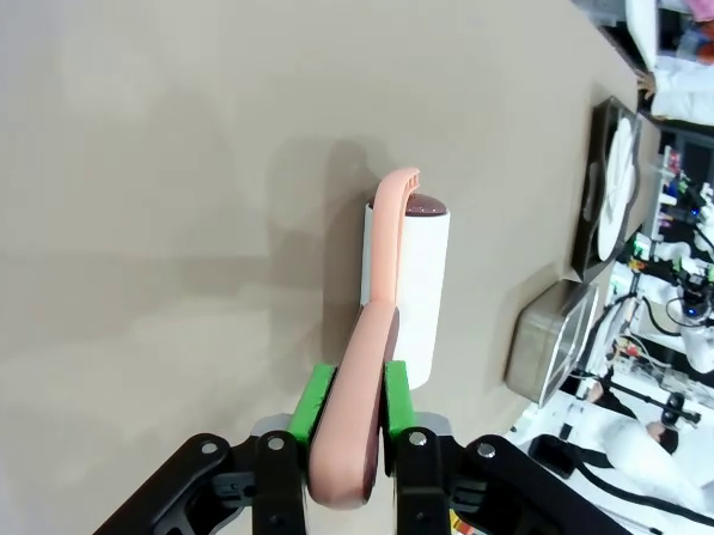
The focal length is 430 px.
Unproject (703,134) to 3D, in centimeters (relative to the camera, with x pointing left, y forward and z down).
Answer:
(-330.8, 305.1, -127.3)

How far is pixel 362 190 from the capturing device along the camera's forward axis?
23.1cm

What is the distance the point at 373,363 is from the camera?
147mm

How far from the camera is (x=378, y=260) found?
0.190m

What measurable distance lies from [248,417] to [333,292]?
0.266 ft

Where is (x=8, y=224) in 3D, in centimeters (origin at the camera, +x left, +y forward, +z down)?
(11.5, 11.0, -1.5)

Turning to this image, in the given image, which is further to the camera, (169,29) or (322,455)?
(169,29)

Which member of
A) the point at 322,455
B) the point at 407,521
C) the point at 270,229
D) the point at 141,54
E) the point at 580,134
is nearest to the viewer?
the point at 407,521

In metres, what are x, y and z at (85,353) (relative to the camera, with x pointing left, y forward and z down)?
(0.104, 0.142, 0.033)

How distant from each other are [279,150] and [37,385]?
14.1 cm

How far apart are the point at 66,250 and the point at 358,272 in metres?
0.156

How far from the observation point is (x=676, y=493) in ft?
2.184

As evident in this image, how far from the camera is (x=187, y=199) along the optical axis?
15.9 cm

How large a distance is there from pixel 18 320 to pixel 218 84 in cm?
11.6

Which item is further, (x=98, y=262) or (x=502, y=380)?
(x=502, y=380)

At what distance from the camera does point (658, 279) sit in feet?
5.366

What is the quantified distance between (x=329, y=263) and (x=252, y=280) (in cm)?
4.8

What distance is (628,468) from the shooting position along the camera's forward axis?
2.479 ft

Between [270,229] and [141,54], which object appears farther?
[270,229]

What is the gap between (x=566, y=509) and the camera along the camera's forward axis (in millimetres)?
78

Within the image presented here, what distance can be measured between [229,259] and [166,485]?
0.367 ft

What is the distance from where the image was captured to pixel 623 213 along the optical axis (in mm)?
767

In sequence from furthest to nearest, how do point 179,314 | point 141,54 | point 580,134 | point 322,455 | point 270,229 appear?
point 580,134, point 270,229, point 179,314, point 141,54, point 322,455
